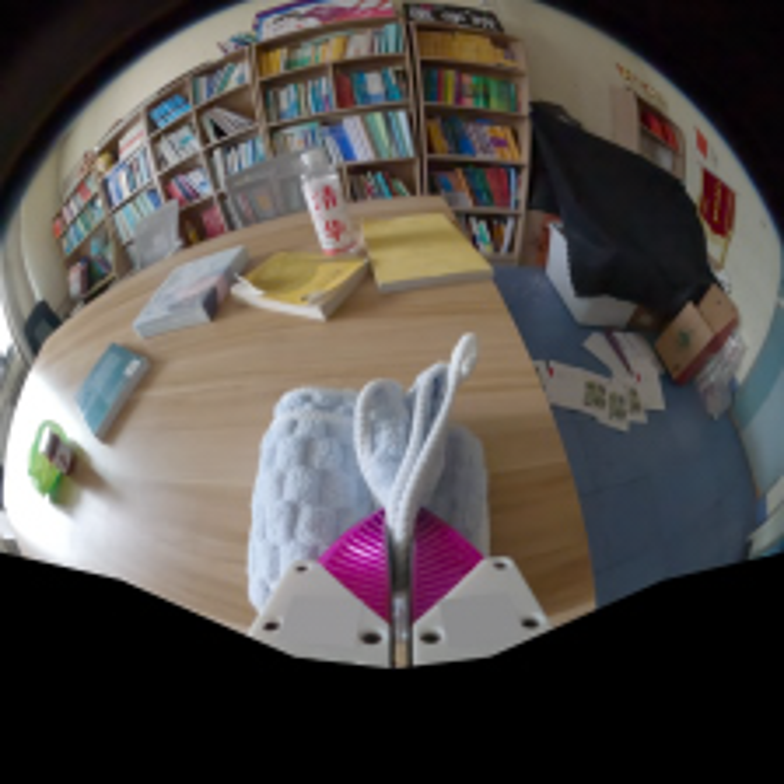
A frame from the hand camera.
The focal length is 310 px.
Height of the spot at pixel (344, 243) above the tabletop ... 40 mm
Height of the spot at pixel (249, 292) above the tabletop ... 28 mm
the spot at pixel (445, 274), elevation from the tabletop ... 16 mm
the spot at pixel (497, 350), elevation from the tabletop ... 0 mm
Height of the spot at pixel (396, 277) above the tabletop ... 17 mm
